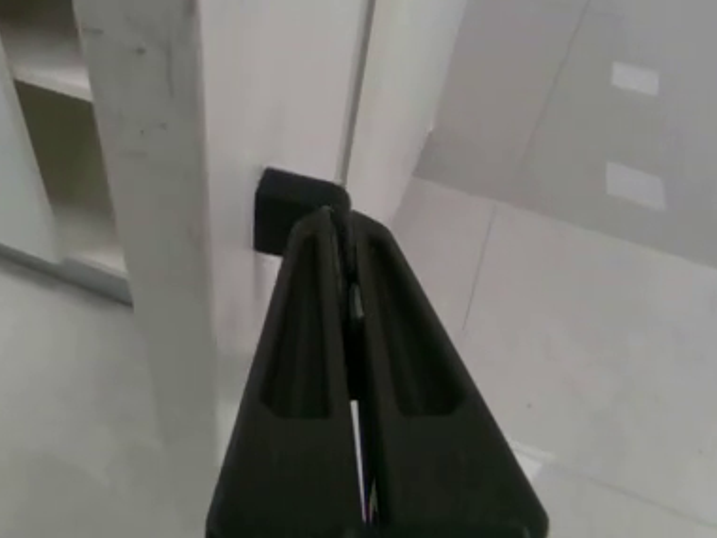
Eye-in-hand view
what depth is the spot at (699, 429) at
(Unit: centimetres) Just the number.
87.5
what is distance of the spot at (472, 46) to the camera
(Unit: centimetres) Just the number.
99.2
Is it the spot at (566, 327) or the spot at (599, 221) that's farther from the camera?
spot at (599, 221)
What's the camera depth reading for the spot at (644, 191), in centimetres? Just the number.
108.6
